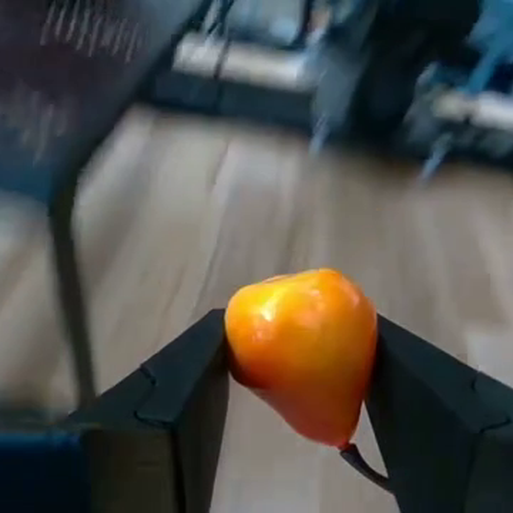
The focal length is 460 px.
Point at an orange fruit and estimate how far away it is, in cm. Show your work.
Location: (302, 349)
Opposite edges: (250, 389), (371, 379)
Apparent span = √((371 − 250)² + (389 − 379)²) = 121 px
Physical span ≈ 2.3 cm
Distance from the camera = focal length × physical span / apparent span = 460 × 2.3 / 121 = 8.7 cm
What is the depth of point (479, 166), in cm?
44.3
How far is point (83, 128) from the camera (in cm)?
13.9
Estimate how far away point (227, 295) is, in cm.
28.2
